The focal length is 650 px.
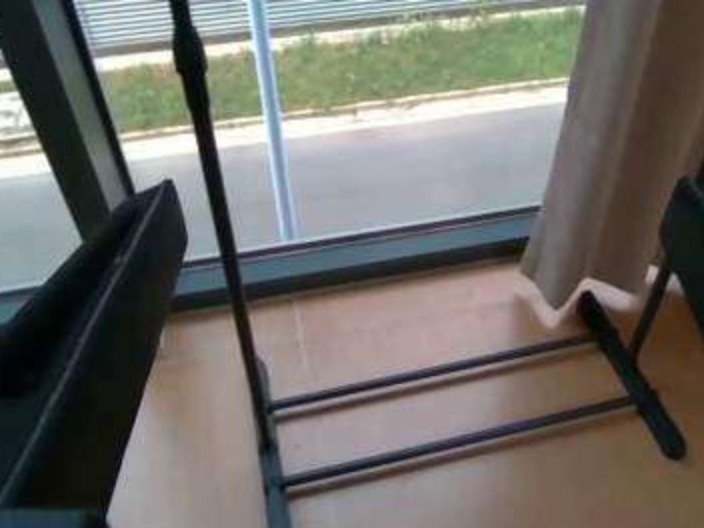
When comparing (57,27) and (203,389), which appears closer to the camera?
(57,27)

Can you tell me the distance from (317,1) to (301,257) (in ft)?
2.009

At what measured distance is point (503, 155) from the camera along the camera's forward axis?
157.9 centimetres

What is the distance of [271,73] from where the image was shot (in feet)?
4.335

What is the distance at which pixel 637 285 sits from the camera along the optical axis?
139.9cm

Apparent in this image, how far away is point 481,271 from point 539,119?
39.6 centimetres

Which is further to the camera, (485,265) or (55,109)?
(485,265)

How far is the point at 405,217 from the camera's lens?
1.648 metres

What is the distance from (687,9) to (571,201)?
418 millimetres

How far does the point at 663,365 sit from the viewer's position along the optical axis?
1.414 m

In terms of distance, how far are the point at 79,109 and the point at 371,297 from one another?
2.503 feet

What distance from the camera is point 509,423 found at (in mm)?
1317

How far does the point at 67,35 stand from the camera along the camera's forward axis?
1.080m

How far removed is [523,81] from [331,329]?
0.712 meters

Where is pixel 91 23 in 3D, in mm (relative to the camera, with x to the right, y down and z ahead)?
(-476, -440, 1185)

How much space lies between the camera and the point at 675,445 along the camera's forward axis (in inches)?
49.06

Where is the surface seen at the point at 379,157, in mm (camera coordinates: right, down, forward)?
(63, -251, 1520)

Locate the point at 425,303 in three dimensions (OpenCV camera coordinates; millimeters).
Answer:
(173, 91, 1554)

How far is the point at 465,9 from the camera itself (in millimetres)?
1300

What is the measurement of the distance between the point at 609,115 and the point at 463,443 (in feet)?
2.208
